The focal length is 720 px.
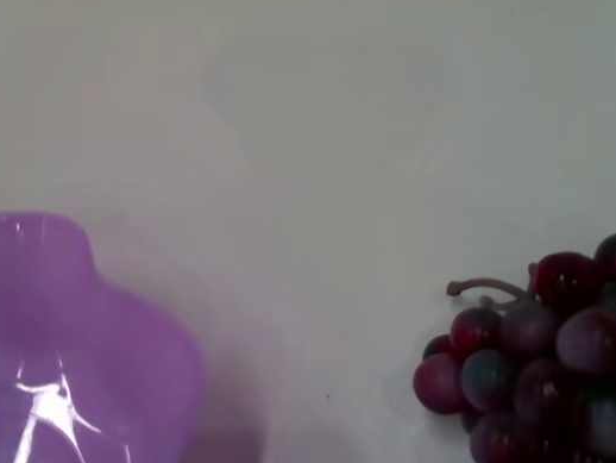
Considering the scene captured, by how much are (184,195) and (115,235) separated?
3.5 centimetres

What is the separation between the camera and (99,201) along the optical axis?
33.4 centimetres

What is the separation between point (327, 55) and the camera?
1.118 ft

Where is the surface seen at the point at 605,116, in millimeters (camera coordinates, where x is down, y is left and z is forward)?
(-46, -119, 289)

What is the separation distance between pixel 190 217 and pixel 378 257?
8.7 cm

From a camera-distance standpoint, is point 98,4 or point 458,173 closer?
point 458,173

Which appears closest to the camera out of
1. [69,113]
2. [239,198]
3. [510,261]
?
[510,261]

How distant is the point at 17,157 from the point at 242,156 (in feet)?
0.388

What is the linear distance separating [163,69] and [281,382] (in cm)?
17.7

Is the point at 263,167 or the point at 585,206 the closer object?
the point at 585,206

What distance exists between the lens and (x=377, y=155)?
0.306 meters

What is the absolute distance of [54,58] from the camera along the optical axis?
387mm

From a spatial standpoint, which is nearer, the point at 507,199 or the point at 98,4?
the point at 507,199

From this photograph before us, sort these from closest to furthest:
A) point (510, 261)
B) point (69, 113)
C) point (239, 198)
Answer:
1. point (510, 261)
2. point (239, 198)
3. point (69, 113)

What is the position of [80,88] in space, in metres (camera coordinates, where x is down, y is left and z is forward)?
(-0.073, 0.116, 0.372)

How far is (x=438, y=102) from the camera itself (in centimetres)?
31.1

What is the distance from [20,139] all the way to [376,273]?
20.0cm

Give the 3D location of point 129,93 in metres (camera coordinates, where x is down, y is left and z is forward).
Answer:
(-0.069, 0.089, 0.362)

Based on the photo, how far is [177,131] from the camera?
342mm

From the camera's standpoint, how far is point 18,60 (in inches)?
15.53

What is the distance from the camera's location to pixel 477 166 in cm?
29.2

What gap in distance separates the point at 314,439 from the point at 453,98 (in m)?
0.154

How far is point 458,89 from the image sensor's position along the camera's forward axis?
0.312 meters
